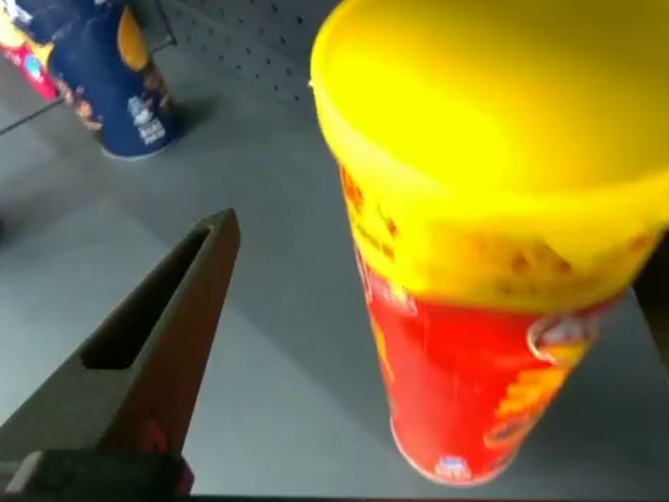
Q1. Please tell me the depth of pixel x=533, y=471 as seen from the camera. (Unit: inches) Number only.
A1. 9.0

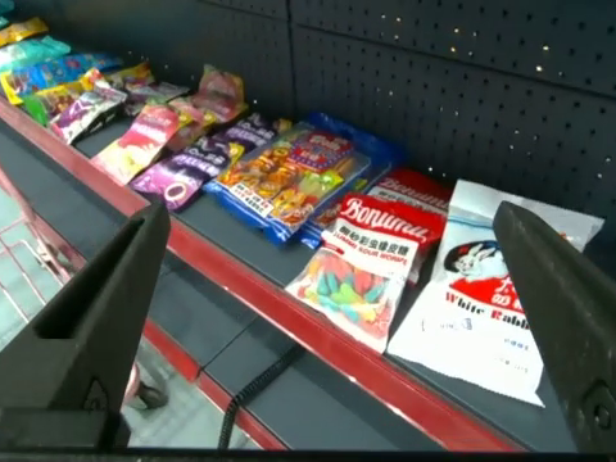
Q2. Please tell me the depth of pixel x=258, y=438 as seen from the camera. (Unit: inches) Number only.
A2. 30.7

